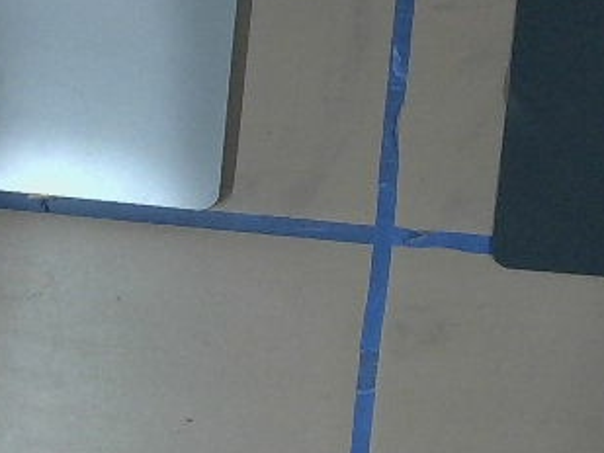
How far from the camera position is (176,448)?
48.7cm

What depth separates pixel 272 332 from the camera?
484mm

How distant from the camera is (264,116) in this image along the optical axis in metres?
0.481

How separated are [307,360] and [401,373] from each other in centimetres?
5.1

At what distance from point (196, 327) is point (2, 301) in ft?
0.346

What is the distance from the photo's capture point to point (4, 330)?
48.8cm

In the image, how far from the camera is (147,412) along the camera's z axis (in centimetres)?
48.7

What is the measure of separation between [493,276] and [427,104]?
0.097 metres

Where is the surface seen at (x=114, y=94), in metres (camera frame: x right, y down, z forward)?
(-0.097, -0.068, 0.476)

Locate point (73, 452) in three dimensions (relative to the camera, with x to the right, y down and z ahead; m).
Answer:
(-0.125, 0.123, 0.489)

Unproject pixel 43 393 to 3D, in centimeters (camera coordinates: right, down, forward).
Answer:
(-14.0, 9.1, 48.8)

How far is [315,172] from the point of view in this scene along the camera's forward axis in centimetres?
48.1

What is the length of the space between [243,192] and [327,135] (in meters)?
0.053

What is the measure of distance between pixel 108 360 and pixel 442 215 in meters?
0.195

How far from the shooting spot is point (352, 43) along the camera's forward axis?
47.8 cm

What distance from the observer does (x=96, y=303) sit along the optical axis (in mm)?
486

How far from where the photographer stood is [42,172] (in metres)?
0.478

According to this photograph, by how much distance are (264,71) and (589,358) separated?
22.8 cm
